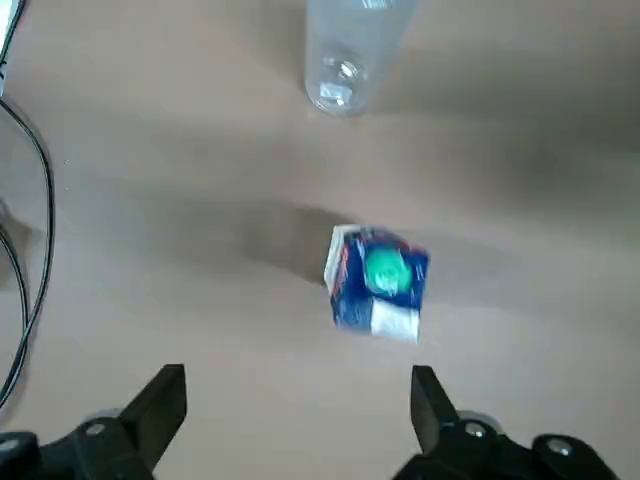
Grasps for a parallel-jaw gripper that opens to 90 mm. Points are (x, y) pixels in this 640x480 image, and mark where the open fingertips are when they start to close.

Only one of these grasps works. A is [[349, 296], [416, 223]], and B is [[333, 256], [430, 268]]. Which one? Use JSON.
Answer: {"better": "B", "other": "finger_hits_object"}

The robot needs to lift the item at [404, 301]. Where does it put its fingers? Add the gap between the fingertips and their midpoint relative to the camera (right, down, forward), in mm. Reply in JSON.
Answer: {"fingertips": [[327, 281], [424, 299]], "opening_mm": 88, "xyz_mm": [48, 40, 343]}

